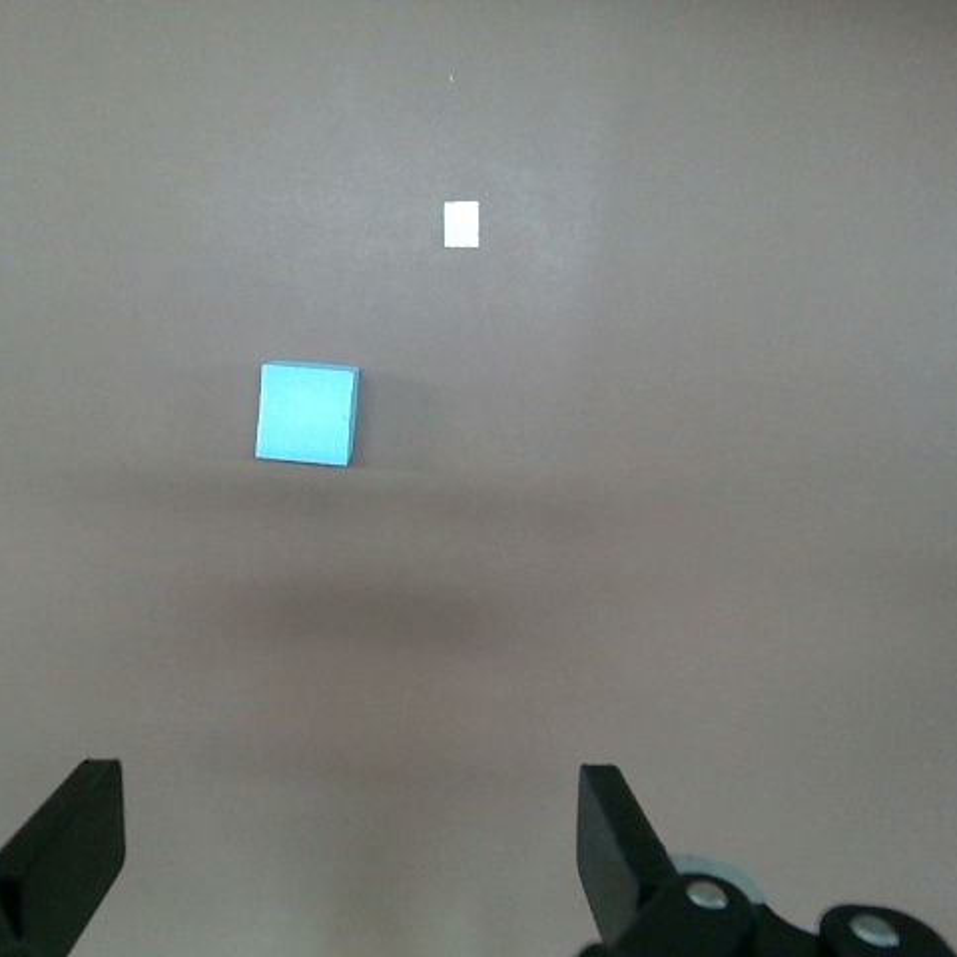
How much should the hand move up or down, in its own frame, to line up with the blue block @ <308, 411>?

Up: 8.1 centimetres

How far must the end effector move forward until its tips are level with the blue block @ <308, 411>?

About 34.9 centimetres

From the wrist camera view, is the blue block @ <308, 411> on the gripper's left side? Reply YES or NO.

YES

